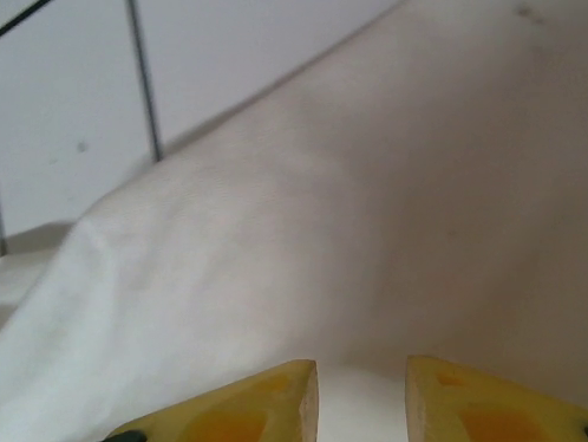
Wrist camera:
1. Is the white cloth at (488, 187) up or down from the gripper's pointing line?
up
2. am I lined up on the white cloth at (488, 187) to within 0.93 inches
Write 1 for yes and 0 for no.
0
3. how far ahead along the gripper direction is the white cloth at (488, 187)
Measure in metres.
approximately 0.025 metres
